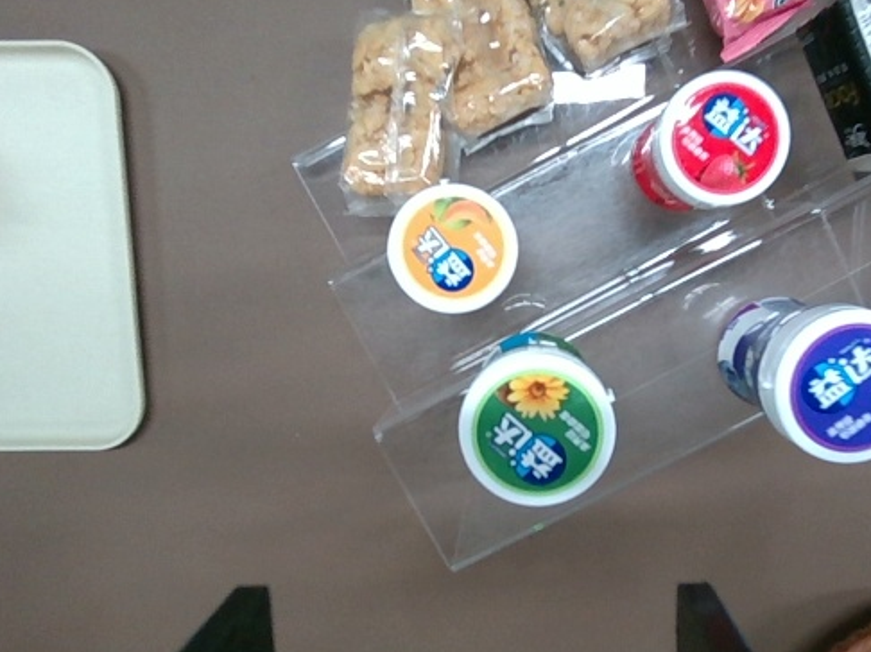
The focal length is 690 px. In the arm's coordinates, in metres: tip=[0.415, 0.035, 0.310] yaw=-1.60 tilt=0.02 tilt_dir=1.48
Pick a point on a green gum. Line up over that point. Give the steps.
Green gum: pixel (536, 423)
Spot straight below the gripper: (502, 477)
Gap right in the picture ≈ 0.011 m
Gap up in the picture ≈ 0.019 m
Picture right, in the arm's axes = (cos(yaw), sin(yaw)) = (cos(-1.60), sin(-1.60)) = (-0.029, -1.000)
Picture up, in the arm's axes = (-sin(yaw), cos(yaw)) = (1.000, -0.029)
Move = gap right × picture right + gap up × picture up = 0.011 × (-0.029, -1.000) + 0.019 × (1.000, -0.029) = (0.019, -0.012) m
New position = tip + move = (0.415, 0.035) + (0.019, -0.012) = (0.434, 0.023) m
Length of the move = √(0.019² + (-0.012)²) = 0.022 m
Lined up to begin with (within 0.02 m)? 0.022 ≥ 0.02, so no
